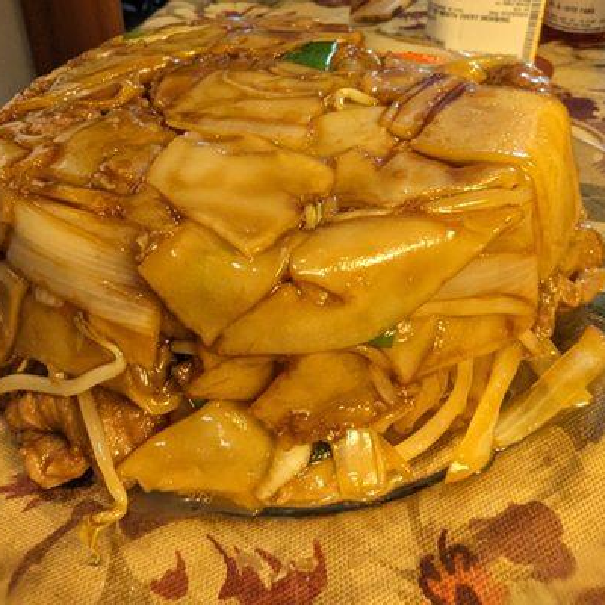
Can you estimate how long the napa cabbage piece at (x=359, y=282) is? (Unit: metres) A rough figure will do. Digits only.
0.08
how wide would u say the napa cabbage piece at (x=359, y=282) is
(Unit: metres) A rough figure will do. Digits only.
0.03
depth of the green pepper piece at (x=313, y=55)
(Unit: metres) A rough figure will do. Digits only.
0.37
